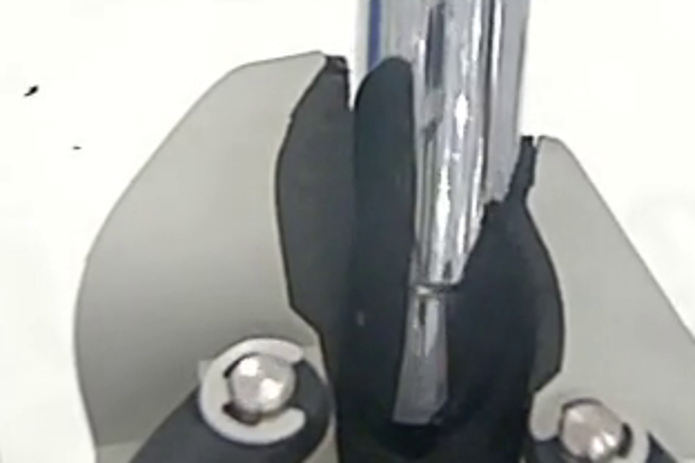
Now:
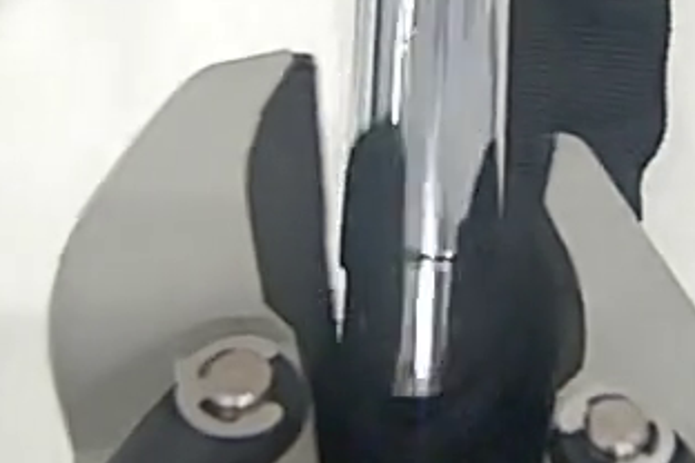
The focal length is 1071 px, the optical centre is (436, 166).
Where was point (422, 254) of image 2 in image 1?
moved
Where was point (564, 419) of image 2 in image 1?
on the gripper
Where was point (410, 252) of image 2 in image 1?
moved
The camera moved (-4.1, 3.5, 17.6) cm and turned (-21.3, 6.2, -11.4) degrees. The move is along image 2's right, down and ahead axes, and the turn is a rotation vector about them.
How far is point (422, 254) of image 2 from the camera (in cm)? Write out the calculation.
In image 1: it moved, so can't triangulate
Depth by eye ≈ 11.0 cm
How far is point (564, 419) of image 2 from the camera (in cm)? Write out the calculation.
In image 1: it moves with the camera, so can't triangulate
Depth by eye ≈ 8.7 cm
